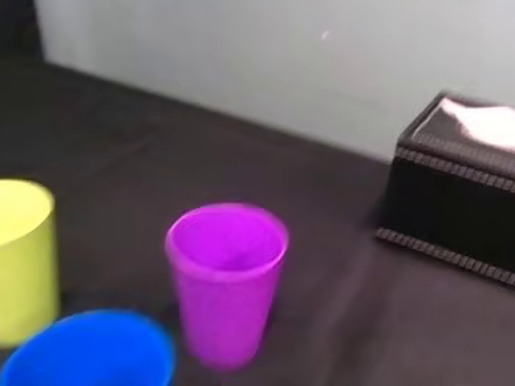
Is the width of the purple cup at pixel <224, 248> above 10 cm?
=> no
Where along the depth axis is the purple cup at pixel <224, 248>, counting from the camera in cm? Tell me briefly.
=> The distance between the lens and the purple cup at pixel <224, 248> is 32.3 cm.
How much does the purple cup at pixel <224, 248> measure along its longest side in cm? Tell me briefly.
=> At full length, the purple cup at pixel <224, 248> measures close to 9.3 cm.
